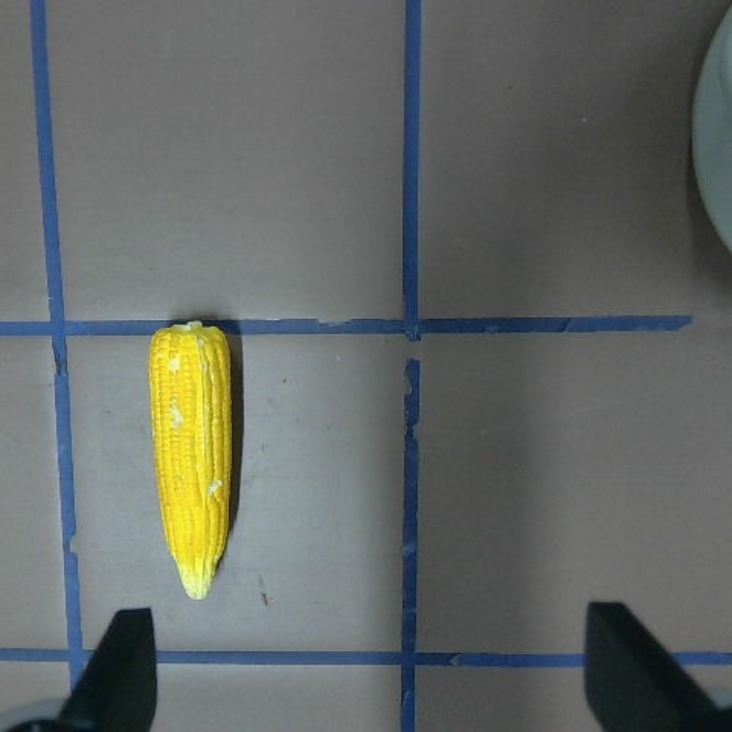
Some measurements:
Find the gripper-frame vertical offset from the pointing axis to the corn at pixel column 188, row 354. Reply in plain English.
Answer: About 3.7 cm up.
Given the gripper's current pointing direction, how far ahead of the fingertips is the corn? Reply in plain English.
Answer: The corn: 27.8 cm.
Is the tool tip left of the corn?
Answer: no
